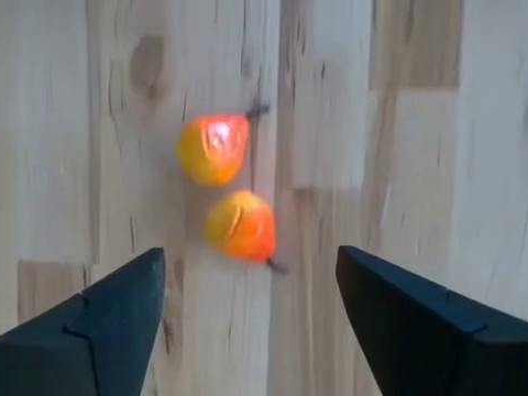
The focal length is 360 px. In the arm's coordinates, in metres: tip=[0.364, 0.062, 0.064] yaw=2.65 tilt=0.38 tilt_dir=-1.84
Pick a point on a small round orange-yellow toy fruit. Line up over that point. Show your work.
Small round orange-yellow toy fruit: at (240, 223)
Going straight down, the gripper lands at: (257, 241)
Error right in the picture ≈ -0.007 m
Error up in the picture ≈ 0.007 m
Picture right, in the arm's axes = (cos(yaw), sin(yaw)) = (cos(2.65), sin(2.65)) = (-0.882, 0.472)
Picture up, in the arm's axes = (-sin(yaw), cos(yaw)) = (-0.472, -0.882)
Move = error right × picture right + error up × picture up = -0.007 × (-0.882, 0.472) + 0.007 × (-0.472, -0.882) = (0.003, -0.009) m
New position = tip + move = (0.364, 0.062) + (0.003, -0.009) = (0.367, 0.053) m
Length of the move = √(0.003² + (-0.009)²) = 0.009 m
Already lined up (within 0.02 m)? 0.009 < 0.02, so yes
